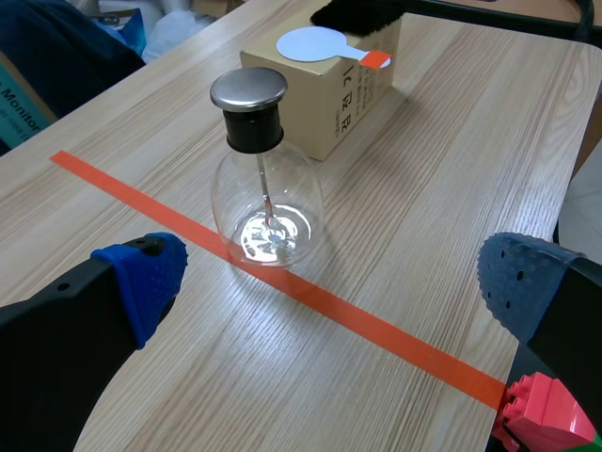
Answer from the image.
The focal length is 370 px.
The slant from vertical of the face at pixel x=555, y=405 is 58°.
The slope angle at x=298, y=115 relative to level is 90°.
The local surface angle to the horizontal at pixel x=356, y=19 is 12°.
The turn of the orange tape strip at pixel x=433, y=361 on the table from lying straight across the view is 33°.
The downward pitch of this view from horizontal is 52°.
